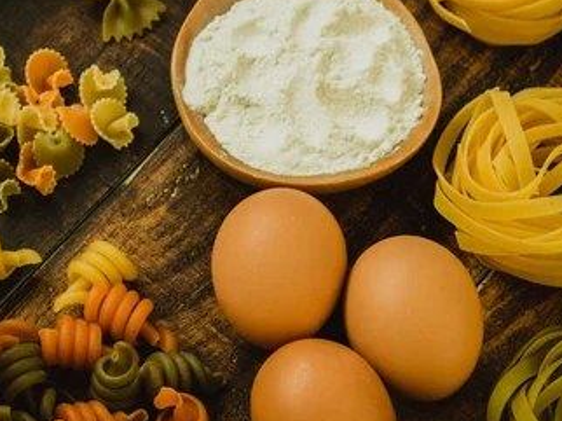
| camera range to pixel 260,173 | 70 cm |
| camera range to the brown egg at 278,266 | 66 cm |
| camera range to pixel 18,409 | 68 cm |
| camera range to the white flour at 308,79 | 70 cm |
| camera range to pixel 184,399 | 68 cm |
